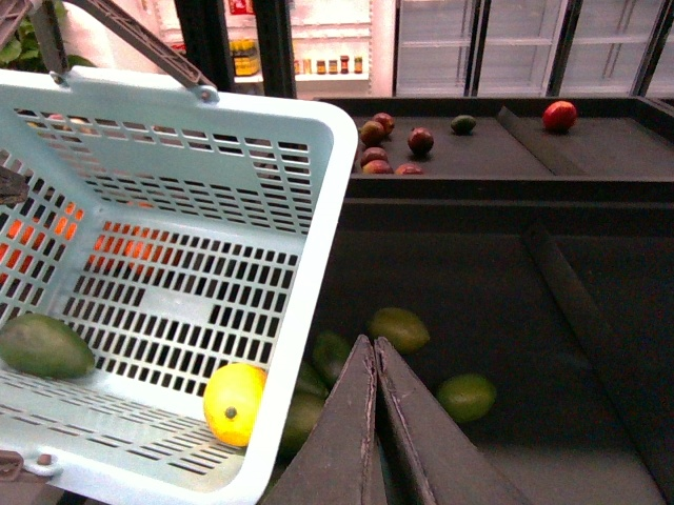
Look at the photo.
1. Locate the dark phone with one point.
Can't see any dark phone
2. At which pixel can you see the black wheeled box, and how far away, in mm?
Not in this picture
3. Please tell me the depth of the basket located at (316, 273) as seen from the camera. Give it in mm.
About 260 millimetres
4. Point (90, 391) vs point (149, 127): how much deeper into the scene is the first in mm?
About 54 millimetres
